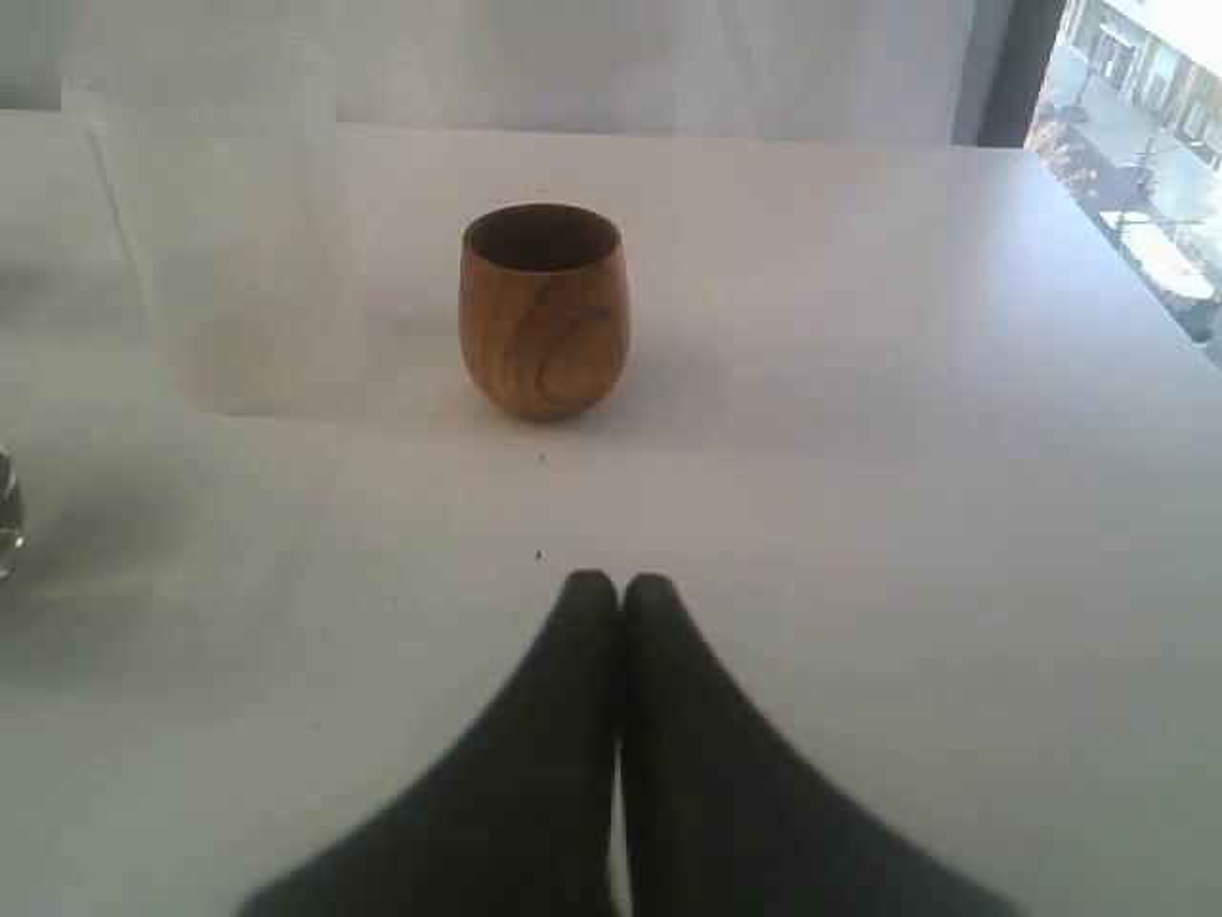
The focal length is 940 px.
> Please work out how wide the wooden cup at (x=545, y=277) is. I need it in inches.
2.9
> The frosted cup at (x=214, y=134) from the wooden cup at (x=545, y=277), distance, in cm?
13.6
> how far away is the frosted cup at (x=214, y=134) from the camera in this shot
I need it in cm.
36.2
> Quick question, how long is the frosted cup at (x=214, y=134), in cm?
15.5
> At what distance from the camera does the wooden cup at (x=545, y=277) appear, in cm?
37.5
